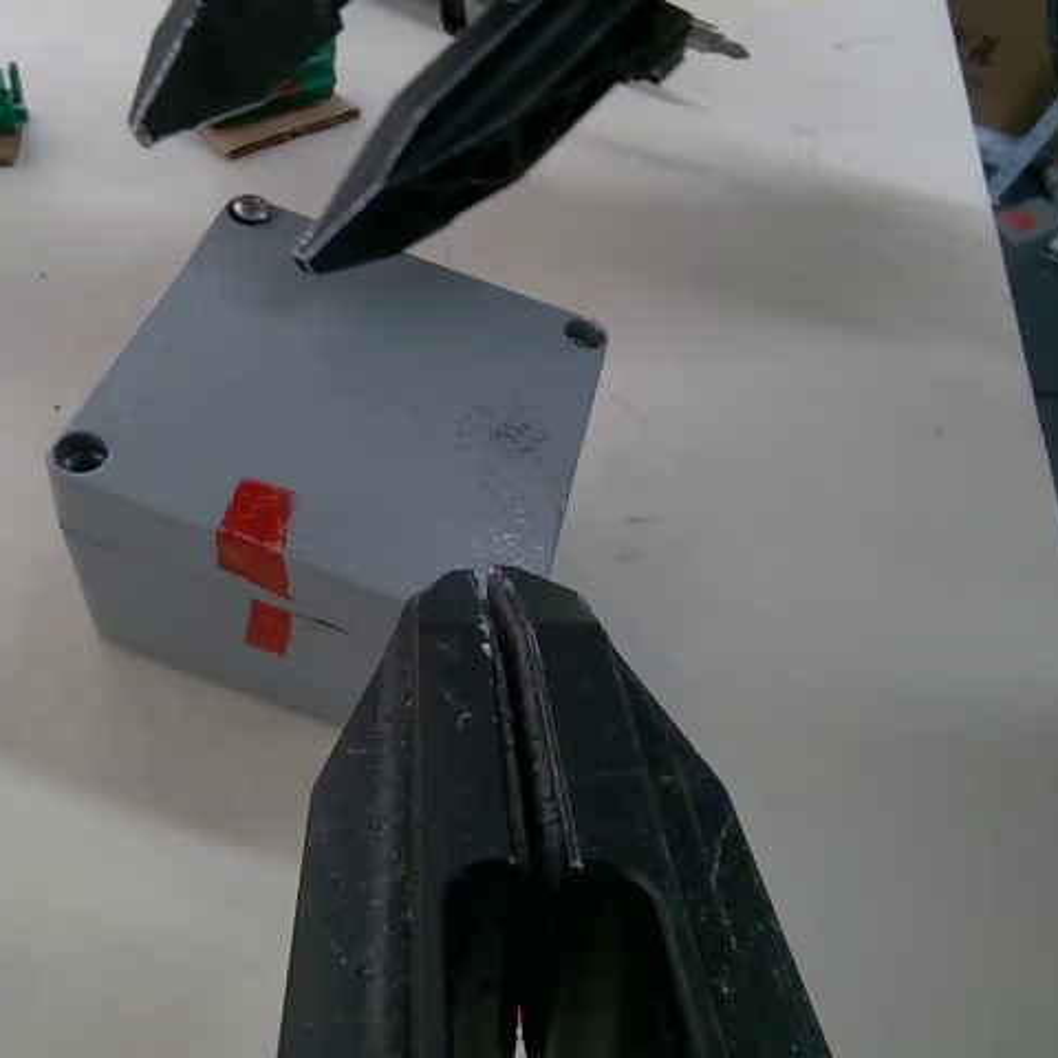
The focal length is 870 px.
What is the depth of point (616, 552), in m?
0.21
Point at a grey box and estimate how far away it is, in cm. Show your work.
Position in the image: (404, 397)
Opposite edges: (97, 390), (552, 553)
Size in the image = sqrt((552 - 97)**2 + (553 - 390)**2) = 483 px
True size ~ 7.5 cm
Distance = focal length * true size / size in the image = 870 * 7.5 / 483 = 13.5 cm
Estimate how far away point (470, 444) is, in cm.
14.4
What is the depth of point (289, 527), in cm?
12.9
